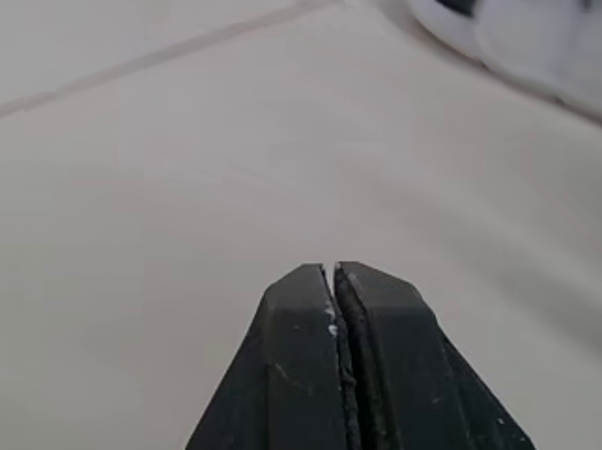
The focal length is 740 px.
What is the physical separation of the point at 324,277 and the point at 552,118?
10.52 inches

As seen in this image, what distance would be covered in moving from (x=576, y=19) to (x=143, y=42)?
0.630 feet

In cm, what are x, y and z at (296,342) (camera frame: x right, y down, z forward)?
(-0.1, 1.2, 7.3)

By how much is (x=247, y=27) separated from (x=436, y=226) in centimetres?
14.2

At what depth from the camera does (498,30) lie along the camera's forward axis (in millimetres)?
352

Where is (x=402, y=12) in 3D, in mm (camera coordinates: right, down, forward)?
(52, -110, 383)

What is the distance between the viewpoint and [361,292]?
0.266 feet

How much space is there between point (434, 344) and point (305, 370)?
13 millimetres

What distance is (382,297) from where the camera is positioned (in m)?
0.080

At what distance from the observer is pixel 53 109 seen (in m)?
0.244

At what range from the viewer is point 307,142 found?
265 millimetres

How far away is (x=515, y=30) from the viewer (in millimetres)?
349

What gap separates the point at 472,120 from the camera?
12.19 inches

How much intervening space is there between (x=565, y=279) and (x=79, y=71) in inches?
7.22

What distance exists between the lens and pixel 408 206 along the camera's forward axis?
0.248 meters

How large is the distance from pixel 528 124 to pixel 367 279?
0.254m

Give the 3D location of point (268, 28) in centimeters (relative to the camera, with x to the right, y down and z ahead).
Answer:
(-1.5, -8.9, 33.3)

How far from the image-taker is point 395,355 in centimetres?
7.1
